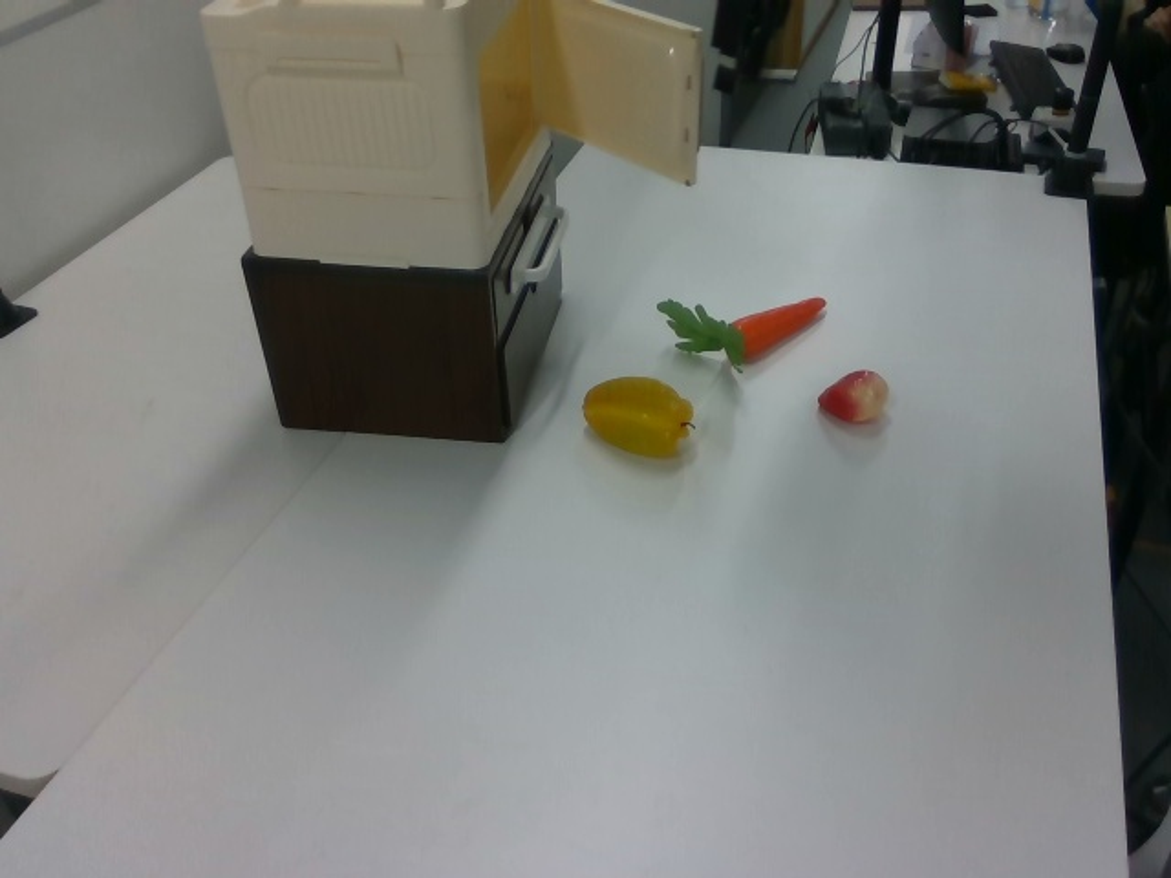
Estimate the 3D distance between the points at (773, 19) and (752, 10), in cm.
5.3
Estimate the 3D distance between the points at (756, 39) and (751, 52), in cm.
1.4
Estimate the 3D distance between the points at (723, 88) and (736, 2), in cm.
9.3
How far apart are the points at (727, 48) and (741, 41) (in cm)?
2.2
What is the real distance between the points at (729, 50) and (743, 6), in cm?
4.6
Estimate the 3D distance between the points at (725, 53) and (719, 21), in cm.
4.0
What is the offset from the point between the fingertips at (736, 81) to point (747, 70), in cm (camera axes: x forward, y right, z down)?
1.8, 1.3, -1.7
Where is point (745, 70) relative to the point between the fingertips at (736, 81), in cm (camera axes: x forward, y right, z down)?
1.9, 1.2, -1.7
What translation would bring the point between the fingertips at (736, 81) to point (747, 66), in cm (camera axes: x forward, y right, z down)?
1.6, 1.3, -2.0
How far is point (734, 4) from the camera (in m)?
0.996
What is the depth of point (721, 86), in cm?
107.0
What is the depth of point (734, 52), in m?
1.025
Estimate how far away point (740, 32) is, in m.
1.013
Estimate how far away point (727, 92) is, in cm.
107.6
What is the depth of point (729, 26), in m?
1.012
